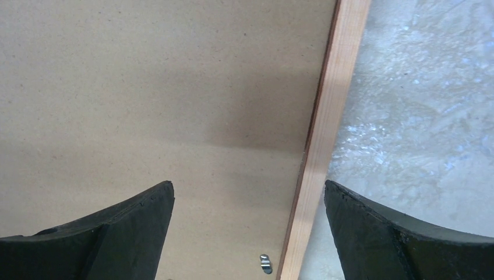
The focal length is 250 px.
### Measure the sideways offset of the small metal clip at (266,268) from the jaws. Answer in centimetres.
1.5 centimetres to the right

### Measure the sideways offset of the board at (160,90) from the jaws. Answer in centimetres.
6.2 centimetres to the left

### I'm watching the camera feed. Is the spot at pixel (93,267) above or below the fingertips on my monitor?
below

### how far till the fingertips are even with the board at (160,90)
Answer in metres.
0.065 metres

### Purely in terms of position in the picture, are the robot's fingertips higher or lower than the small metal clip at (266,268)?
higher

